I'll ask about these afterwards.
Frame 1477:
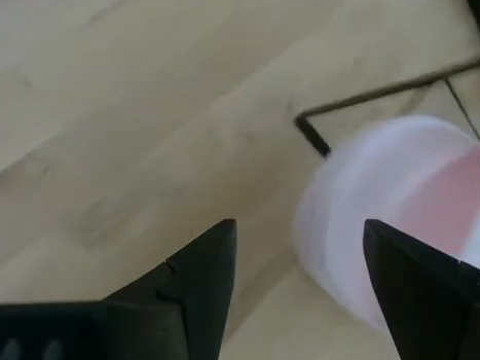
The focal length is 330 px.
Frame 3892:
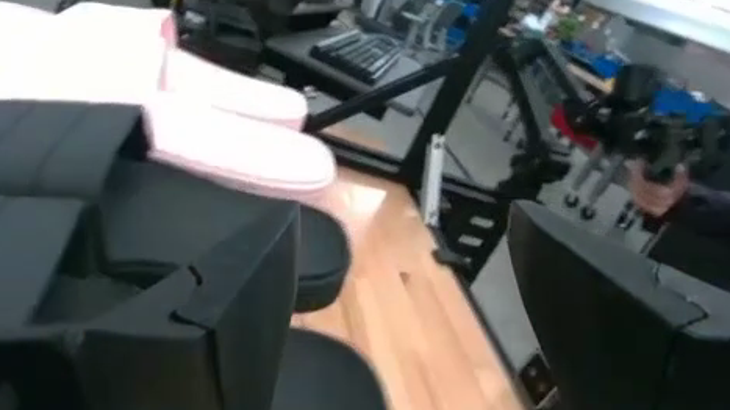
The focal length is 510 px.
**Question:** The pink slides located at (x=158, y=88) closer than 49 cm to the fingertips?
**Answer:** Yes

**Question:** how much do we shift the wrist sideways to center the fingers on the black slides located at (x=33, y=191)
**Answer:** Left: 12.8 cm

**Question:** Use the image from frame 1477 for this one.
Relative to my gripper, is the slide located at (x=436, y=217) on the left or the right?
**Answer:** Right

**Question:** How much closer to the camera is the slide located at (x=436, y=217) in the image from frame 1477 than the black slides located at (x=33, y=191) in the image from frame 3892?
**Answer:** 4.0 cm

